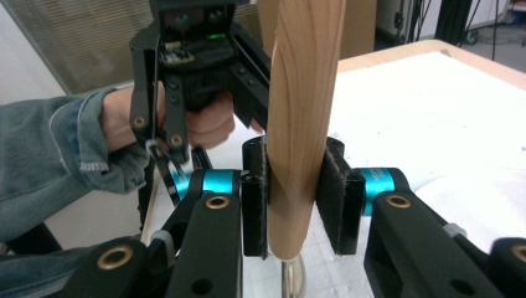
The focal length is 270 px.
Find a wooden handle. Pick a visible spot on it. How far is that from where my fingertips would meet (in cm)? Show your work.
Where the fingertips would meet: at (284, 164), depth ≈ 11.2 cm
Wooden handle: at (312, 18), depth ≈ 6.6 cm
Forward = object depth - fingertip depth = 6.6 - 11.2 = -4.6 cm
Right of the fingertips ≈ 0.3 cm
Down from the fingertips ≈ -3.8 cm
Total distance = sqrt(forward^2 + right^2 + down^2) = sqrt((-4.6)^2 + 0.3^2 + (-3.8)^2) = 6.0 cm
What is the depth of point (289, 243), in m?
0.107
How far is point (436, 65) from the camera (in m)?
0.461
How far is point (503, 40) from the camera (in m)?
1.881
